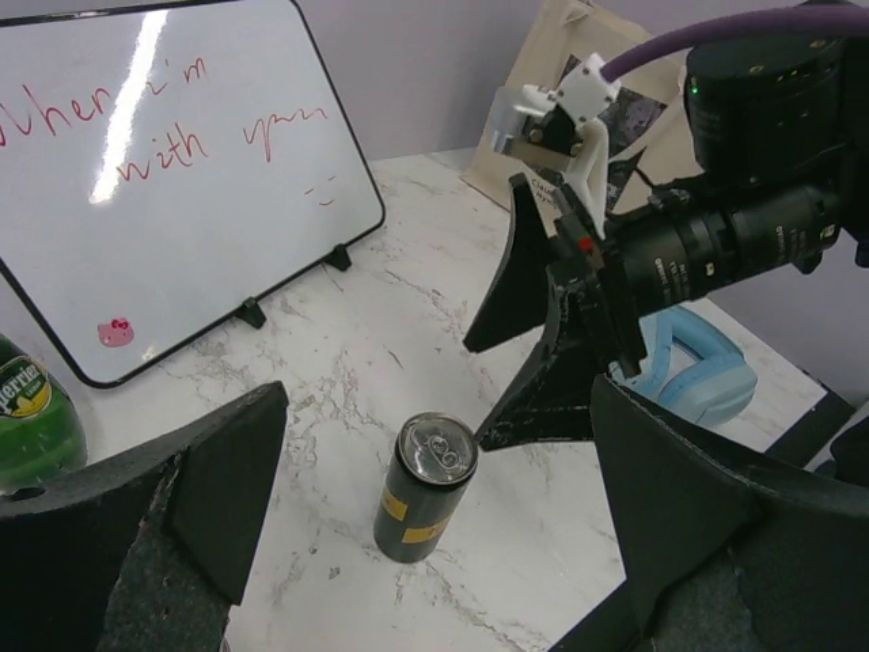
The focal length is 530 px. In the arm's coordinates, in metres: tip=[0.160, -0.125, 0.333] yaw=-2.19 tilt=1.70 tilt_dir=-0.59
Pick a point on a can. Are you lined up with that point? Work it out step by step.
Can: pixel (436, 455)
Where the gripper would land if lowered vertically: below the picture
Gap right in the picture ≈ 0.038 m
Gap up in the picture ≈ 0.102 m
Picture right, in the arm's axes = (cos(yaw), sin(yaw)) = (cos(-2.19), sin(-2.19)) = (-0.580, -0.814)
Picture up, in the arm's axes = (-sin(yaw), cos(yaw)) = (0.814, -0.580)
Move = gap right × picture right + gap up × picture up = 0.038 × (-0.580, -0.814) + 0.102 × (0.814, -0.580) = (0.061, -0.090) m
New position = tip + move = (0.160, -0.125) + (0.061, -0.090) = (0.221, -0.215) m
Length of the move = √(0.061² + (-0.090)²) = 0.109 m
Lined up (within 0.02 m)? 0.109 ≥ 0.02, so no
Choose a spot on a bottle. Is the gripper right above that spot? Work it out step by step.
Bottle: pixel (44, 447)
Where the gripper would land if lowered vertically: below the picture
Gap right in the picture ≈ -0.232 m
Gap up in the picture ≈ 0.121 m
Picture right, in the arm's axes = (cos(yaw), sin(yaw)) = (cos(-2.19), sin(-2.19)) = (-0.580, -0.814)
Picture up, in the arm's axes = (-sin(yaw), cos(yaw)) = (0.814, -0.580)
Move = gap right × picture right + gap up × picture up = -0.232 × (-0.580, -0.814) + 0.121 × (0.814, -0.580) = (0.233, 0.119) m
New position = tip + move = (0.160, -0.125) + (0.233, 0.119) = (0.393, -0.006) m
Length of the move = √(0.233² + 0.119²) = 0.262 m
Lined up (within 0.02 m)? 0.262 ≥ 0.02, so no
